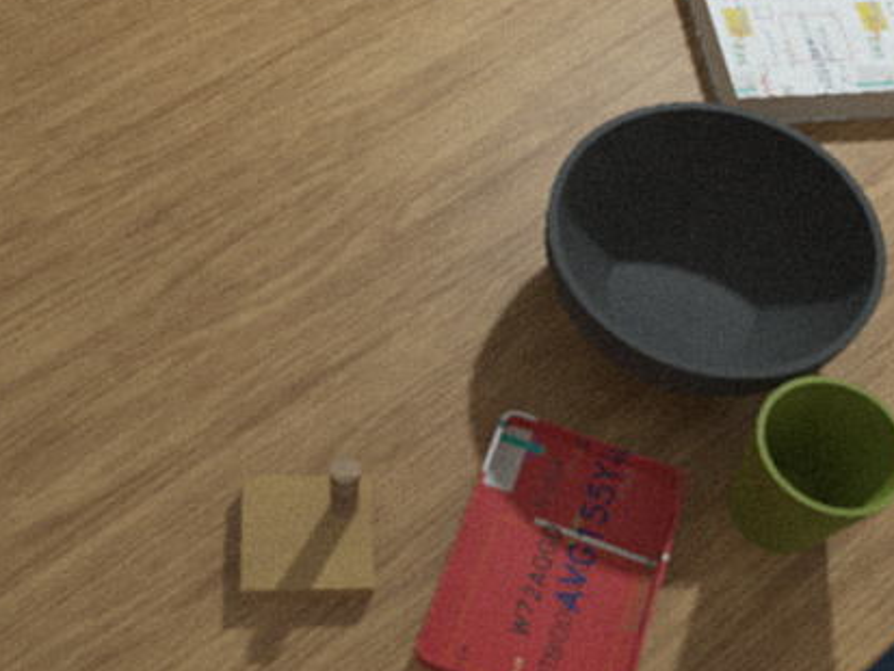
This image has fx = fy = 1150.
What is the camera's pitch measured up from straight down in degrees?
31°
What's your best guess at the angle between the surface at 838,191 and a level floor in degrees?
84°
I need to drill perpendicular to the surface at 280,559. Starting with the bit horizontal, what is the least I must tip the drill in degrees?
90°
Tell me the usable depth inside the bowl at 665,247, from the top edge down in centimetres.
6.4 centimetres
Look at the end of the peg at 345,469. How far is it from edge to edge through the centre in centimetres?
1.4 centimetres
